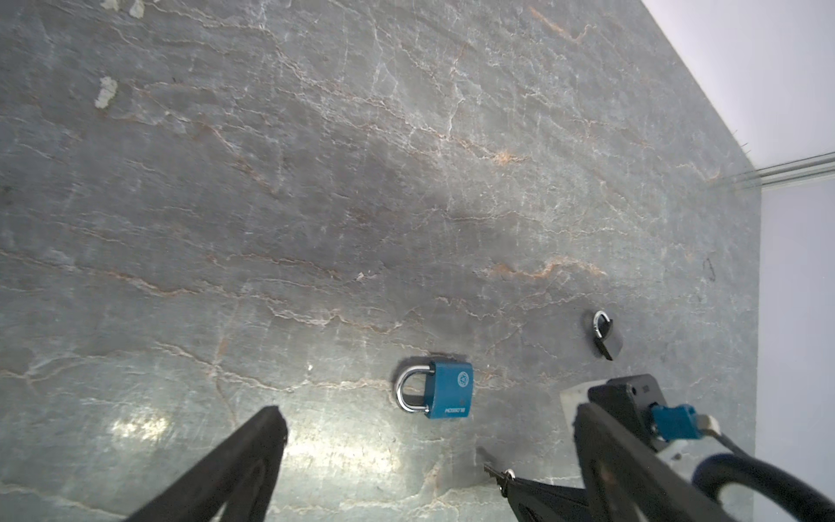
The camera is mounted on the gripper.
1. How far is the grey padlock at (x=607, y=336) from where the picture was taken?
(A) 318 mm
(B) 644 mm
A
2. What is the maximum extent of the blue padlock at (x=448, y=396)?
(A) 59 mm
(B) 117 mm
A
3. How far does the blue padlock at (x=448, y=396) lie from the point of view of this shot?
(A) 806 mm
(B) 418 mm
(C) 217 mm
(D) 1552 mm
C
